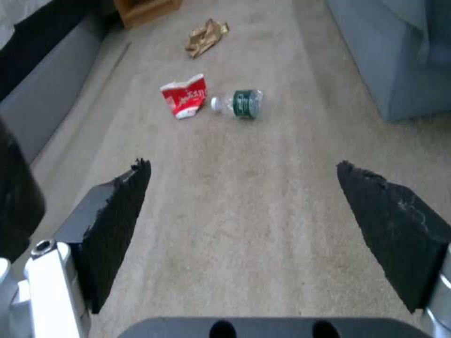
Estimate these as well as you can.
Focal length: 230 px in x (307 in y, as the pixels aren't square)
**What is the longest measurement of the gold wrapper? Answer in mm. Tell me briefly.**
224 millimetres end to end.

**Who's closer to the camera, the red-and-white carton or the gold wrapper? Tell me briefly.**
The red-and-white carton, it seems.

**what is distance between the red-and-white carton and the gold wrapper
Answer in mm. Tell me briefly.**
Estimated: 352 millimetres.

